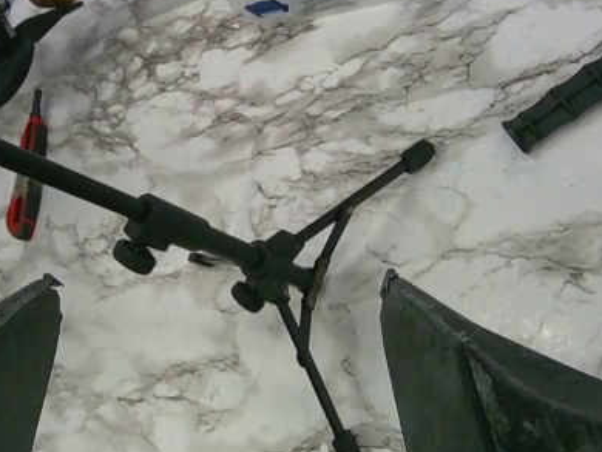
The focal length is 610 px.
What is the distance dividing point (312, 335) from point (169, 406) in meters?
0.132

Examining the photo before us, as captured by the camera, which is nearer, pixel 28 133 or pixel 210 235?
pixel 210 235

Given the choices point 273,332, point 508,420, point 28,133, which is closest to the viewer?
point 508,420

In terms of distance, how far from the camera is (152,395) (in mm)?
456

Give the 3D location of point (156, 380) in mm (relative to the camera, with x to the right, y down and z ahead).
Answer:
(-111, 118, 459)

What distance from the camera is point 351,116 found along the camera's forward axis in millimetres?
431

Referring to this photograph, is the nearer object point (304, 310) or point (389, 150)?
point (304, 310)

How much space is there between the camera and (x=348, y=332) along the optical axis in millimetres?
382

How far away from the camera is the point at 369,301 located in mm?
380

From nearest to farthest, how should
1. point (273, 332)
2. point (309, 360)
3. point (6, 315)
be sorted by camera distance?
point (6, 315) < point (309, 360) < point (273, 332)

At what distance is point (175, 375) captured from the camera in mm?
449

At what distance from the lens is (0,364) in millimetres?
110

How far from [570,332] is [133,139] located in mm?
407

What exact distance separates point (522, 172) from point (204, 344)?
245 millimetres

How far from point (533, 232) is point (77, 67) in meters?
0.533

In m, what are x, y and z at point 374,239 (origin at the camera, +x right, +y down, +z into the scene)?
(0.046, 0.009, 0.392)

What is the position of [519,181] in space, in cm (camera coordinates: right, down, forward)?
(12.2, -2.5, 35.2)

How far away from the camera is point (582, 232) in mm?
327

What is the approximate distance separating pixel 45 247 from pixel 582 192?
487 millimetres

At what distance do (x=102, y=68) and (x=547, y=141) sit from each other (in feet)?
1.536

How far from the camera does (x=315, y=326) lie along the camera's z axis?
396 mm

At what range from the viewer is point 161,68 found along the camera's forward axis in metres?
0.574

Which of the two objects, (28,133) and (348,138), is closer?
(348,138)
